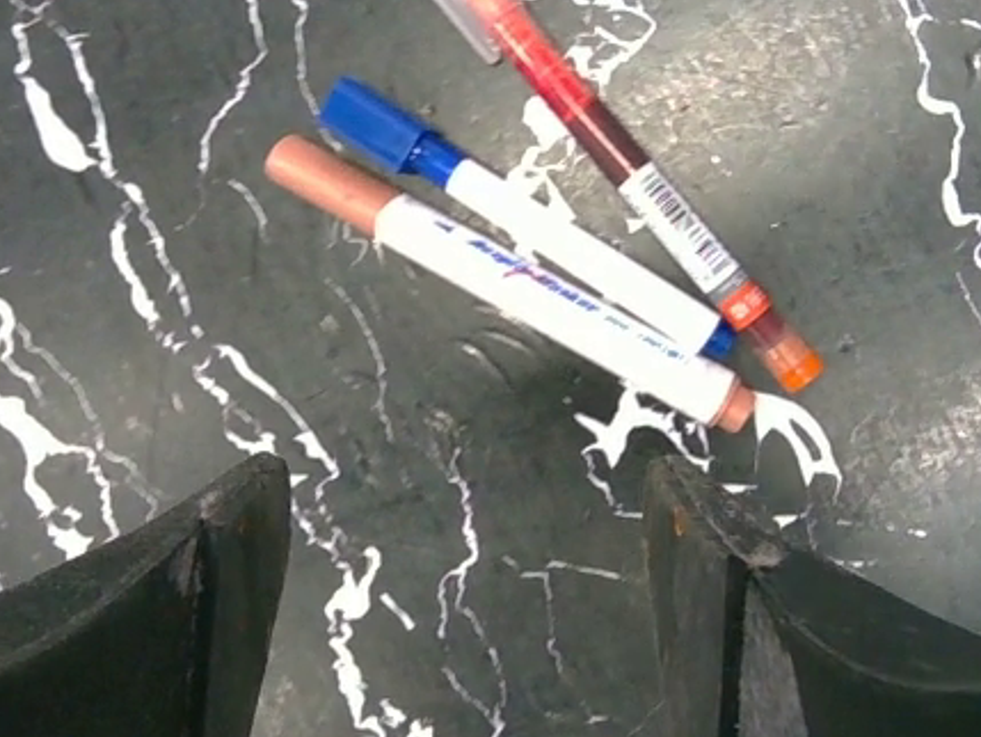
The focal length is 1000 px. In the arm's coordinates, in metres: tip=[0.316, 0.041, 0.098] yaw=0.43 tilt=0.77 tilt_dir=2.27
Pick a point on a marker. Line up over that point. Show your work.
Marker: at (691, 383)
Where the gripper would land: (566, 387)
Offset right in the image ≈ 0.029 m
Offset up in the image ≈ 0.003 m
Image right, in the arm's axes = (cos(yaw), sin(yaw)) = (cos(0.43), sin(0.43)) = (0.909, 0.417)
Image up, in the arm's axes = (-sin(yaw), cos(yaw)) = (-0.417, 0.909)
Move = offset right × image right + offset up × image up = 0.029 × (0.909, 0.417) + 0.003 × (-0.417, 0.909) = (0.025, 0.015) m
Goal = tip + move = (0.316, 0.041) + (0.025, 0.015) = (0.341, 0.056) m
Distance to move = √(0.025² + 0.015²) = 0.029 m
Lined up before moving (within 0.02 m)? 0.029 ≥ 0.02, so no
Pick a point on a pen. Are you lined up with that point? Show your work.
Pen: at (394, 138)
Where the gripper would land: (566, 387)
Offset right in the image ≈ -0.036 m
Offset up in the image ≈ 0.056 m
Image right, in the arm's axes = (cos(yaw), sin(yaw)) = (cos(0.43), sin(0.43)) = (0.909, 0.417)
Image up, in the arm's axes = (-sin(yaw), cos(yaw)) = (-0.417, 0.909)
Move = offset right × image right + offset up × image up = -0.036 × (0.909, 0.417) + 0.056 × (-0.417, 0.909) = (-0.056, 0.036) m
Goal = tip + move = (0.316, 0.041) + (-0.056, 0.036) = (0.260, 0.077) m
Distance to move = √((-0.056)² + 0.036²) = 0.067 m
Lined up (within 0.02 m)? 0.067 ≥ 0.02, so no
